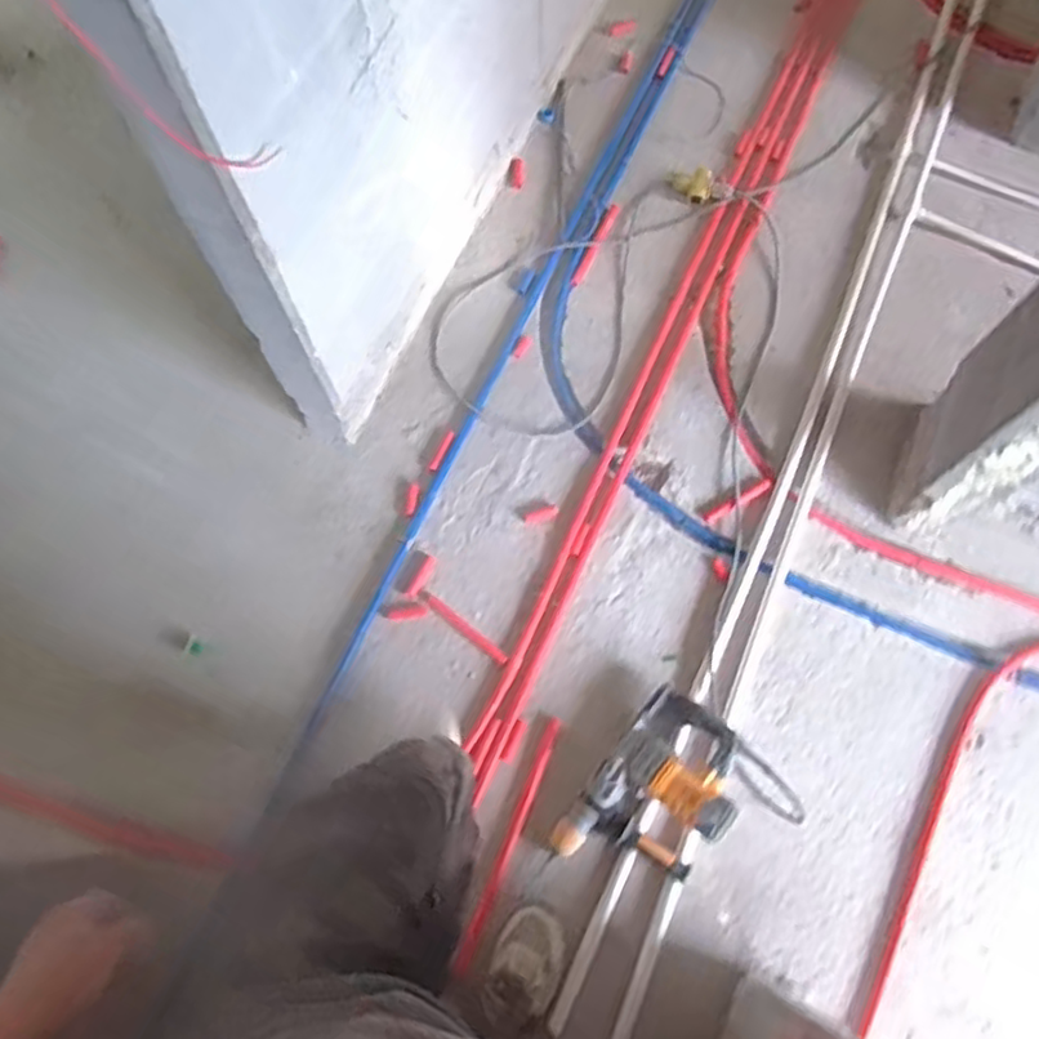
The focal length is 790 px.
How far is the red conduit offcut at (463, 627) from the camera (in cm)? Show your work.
Endpoints: (421, 593), (505, 662)
Real size ≈ 21.2 cm
Size in pixels = √((505 − 421)² + (662 − 593)²) = 109 px
Depth = focal length × real size ÷ size in pixels = 790 × 21.2 ÷ 109 = 153.7 cm
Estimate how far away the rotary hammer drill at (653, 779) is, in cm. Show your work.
Endpoints: (562, 817), (736, 815)
Real size ≈ 30.5 cm
Size in pixels = √((736 − 562)² + (817 − 815)²) = 174 px
Depth = focal length × real size ÷ size in pixels = 790 × 30.5 ÷ 174 = 138.5 cm
